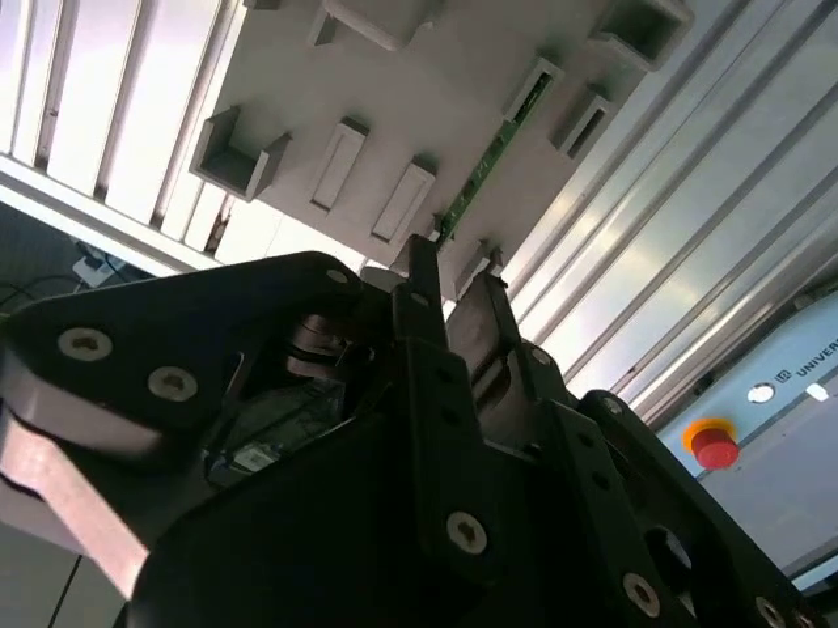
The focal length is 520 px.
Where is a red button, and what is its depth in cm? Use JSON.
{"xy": [714, 448], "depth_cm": 36.3}
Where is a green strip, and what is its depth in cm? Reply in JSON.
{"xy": [511, 127], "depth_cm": 29.2}
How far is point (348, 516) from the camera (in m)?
0.069
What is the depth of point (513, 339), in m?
0.131
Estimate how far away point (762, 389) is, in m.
0.356
